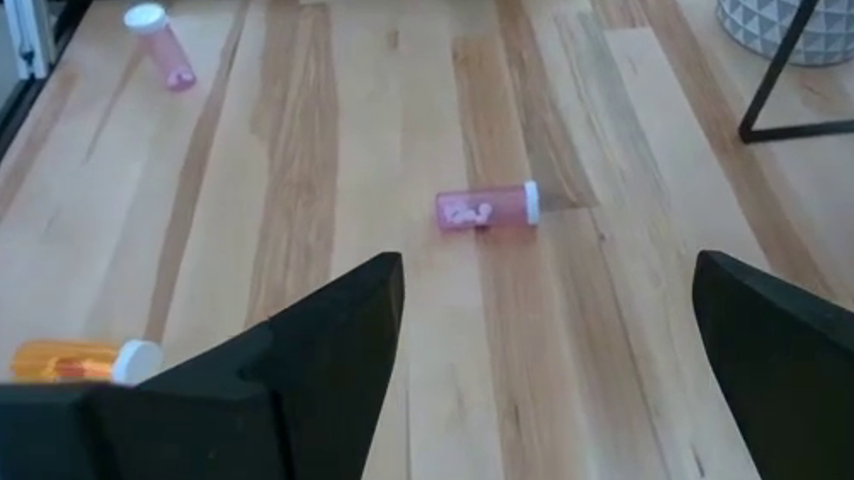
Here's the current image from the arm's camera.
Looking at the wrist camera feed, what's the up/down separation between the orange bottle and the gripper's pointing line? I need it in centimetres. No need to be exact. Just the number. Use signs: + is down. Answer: 13
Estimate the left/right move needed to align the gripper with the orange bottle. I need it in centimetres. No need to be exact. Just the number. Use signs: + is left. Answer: 24
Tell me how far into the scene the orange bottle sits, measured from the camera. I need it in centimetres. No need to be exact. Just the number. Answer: 28
